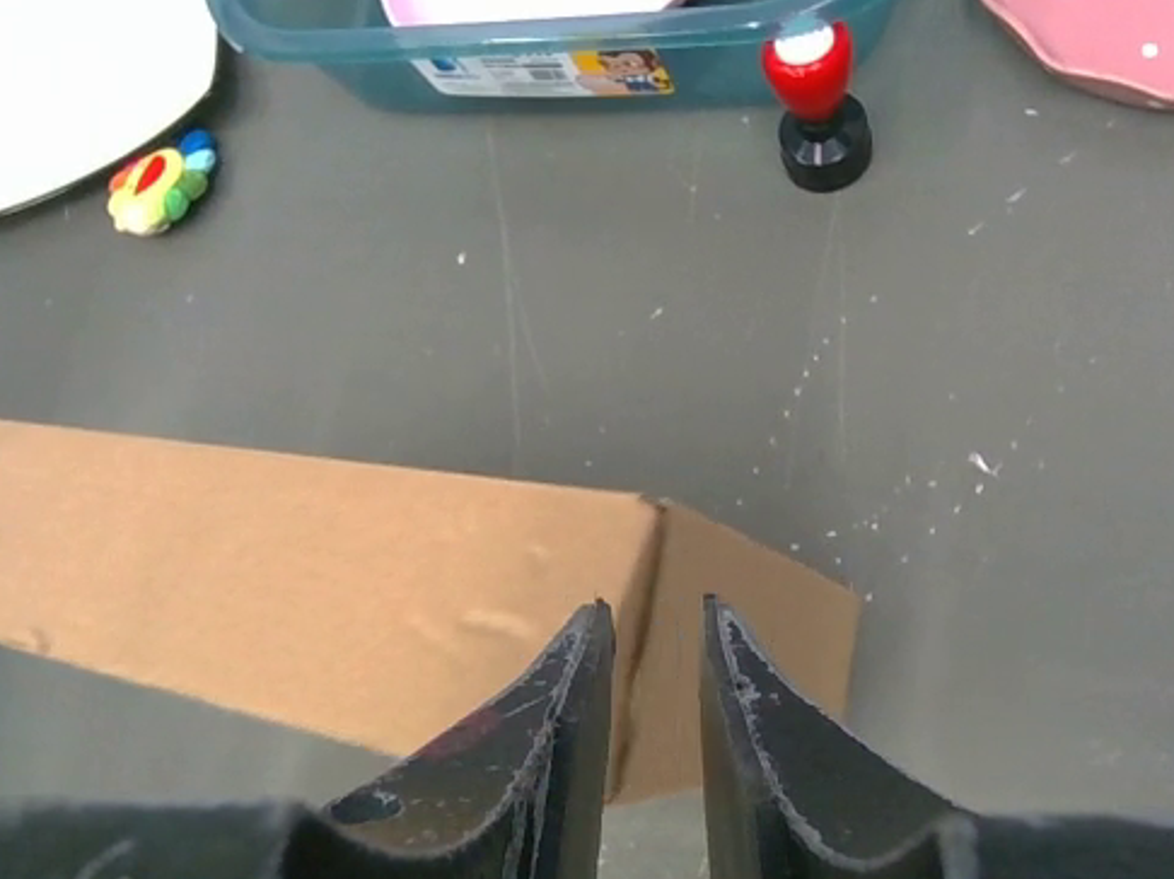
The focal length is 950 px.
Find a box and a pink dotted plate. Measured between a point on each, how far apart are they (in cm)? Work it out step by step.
Box: pixel (336, 600), depth ≈ 20.1 cm
Pink dotted plate: pixel (1153, 3), depth ≈ 40.3 cm
Gap across the image ≈ 36.3 cm
Depth gap = 40.3 − 20.1 = 20.2 cm
Distance = √(gap across the image² + depth gap²) = √(36.3² + 20.2²) = 41.5 cm
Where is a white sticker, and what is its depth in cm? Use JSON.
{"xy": [585, 73], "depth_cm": 43.1}
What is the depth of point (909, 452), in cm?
38.7
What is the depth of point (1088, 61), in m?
0.399
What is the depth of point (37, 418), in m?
0.530
